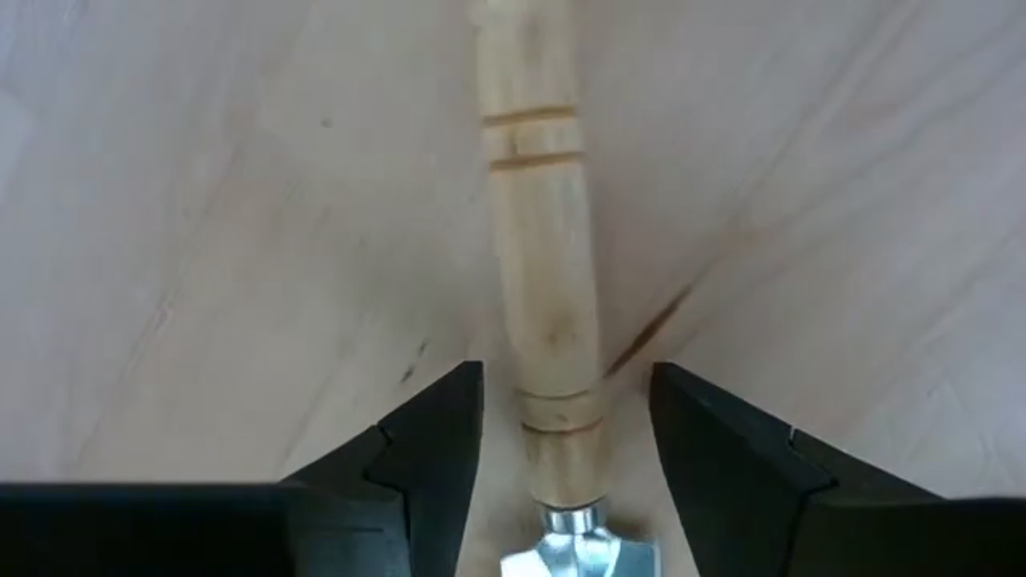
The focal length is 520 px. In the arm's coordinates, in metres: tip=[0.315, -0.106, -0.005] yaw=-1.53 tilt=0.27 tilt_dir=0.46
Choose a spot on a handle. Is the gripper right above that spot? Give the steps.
Handle: at (542, 289)
Spot straight below the gripper: (565, 384)
Error right in the image: about -0.004 m
Error up in the image: about 0.021 m
Image right, in the arm's axes = (cos(yaw), sin(yaw)) = (cos(-1.53), sin(-1.53)) = (0.041, -0.999)
Image up, in the arm's axes = (-sin(yaw), cos(yaw)) = (0.999, 0.041)
Move = error right * image right + error up * image up = -0.004 * (0.041, -0.999) + 0.021 * (0.999, 0.041) = (0.021, 0.005) m
Target = tip + move = (0.315, -0.106) + (0.021, 0.005) = (0.336, -0.101) m
Length of the move = sqrt(0.021^2 + 0.005^2) = 0.022 m
Lined up (within 0.02 m)? 0.022 >= 0.02, so no
